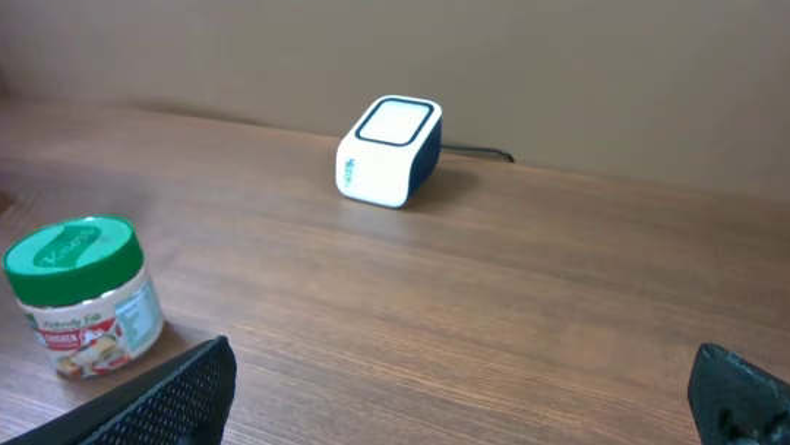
The green-lidded jar lies, in relation to the white barcode scanner, on the left side of it in the image.
the depth move for the white barcode scanner to reach the green-lidded jar, relative to the camera, is closer
Vertical direction in the photo, the white barcode scanner to the green-lidded jar: down.
